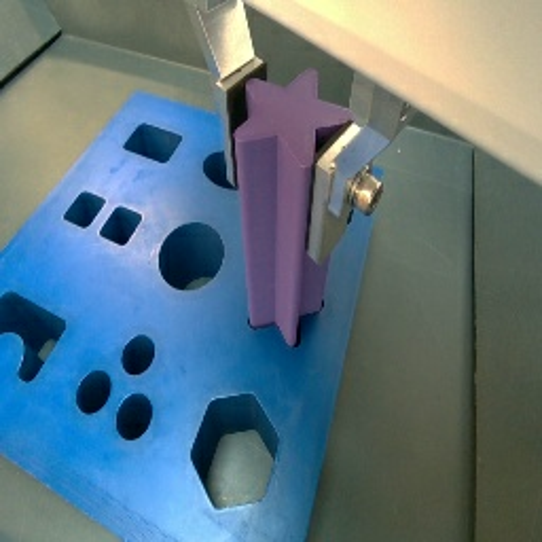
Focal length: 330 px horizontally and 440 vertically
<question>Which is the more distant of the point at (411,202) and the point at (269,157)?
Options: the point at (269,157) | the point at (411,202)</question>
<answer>the point at (411,202)</answer>
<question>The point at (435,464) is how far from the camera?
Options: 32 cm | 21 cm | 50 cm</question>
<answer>21 cm</answer>
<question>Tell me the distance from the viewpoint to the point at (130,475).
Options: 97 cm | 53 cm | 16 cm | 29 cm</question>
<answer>16 cm</answer>
